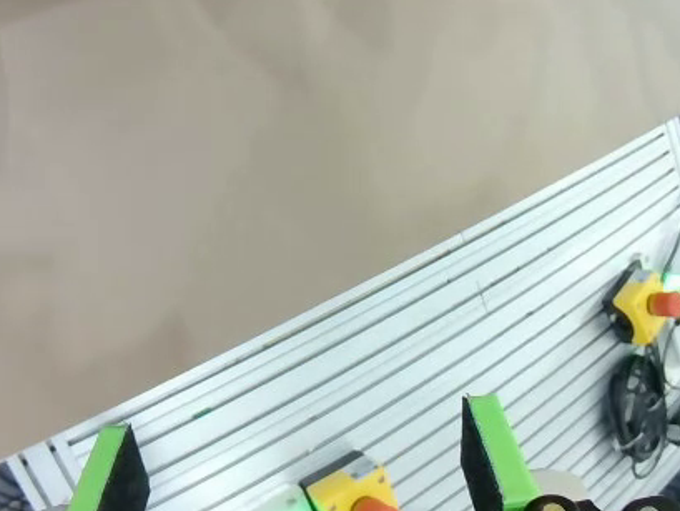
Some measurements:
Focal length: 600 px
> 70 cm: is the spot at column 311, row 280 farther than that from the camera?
No.
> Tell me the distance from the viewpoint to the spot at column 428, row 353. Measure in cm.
66.6 cm.
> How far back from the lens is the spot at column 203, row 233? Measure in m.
0.413 m.
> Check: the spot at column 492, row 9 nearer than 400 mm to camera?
No.
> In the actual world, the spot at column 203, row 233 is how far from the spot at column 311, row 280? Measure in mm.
89 mm.
